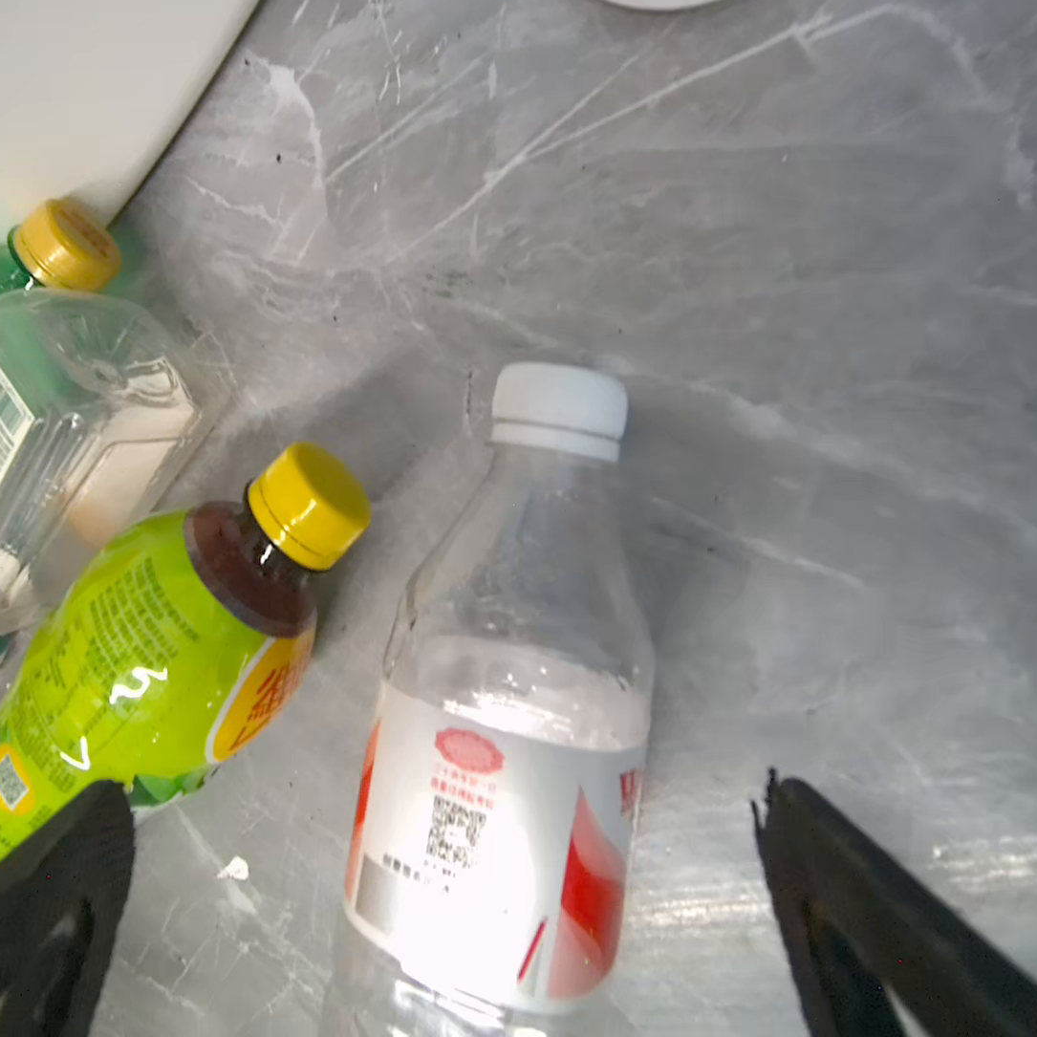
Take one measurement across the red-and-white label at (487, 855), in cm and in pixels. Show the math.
True size ≈ 5.7 cm
Endpoints: (355, 825), (623, 887)
Size in the image = √((623 − 355)² + (887 − 825)²) = 275 px
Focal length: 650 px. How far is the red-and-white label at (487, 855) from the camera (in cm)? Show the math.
Distance = focal length × true size ÷ size in the image = 650 × 5.7 ÷ 275 = 13.5 cm
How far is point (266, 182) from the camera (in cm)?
23.8
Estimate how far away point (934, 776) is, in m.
0.150
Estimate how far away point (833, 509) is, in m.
0.162
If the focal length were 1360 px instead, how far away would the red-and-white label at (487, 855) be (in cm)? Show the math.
Distance = focal length × true size ÷ size in the image = 1360 × 5.7 ÷ 275 = 28.2 cm
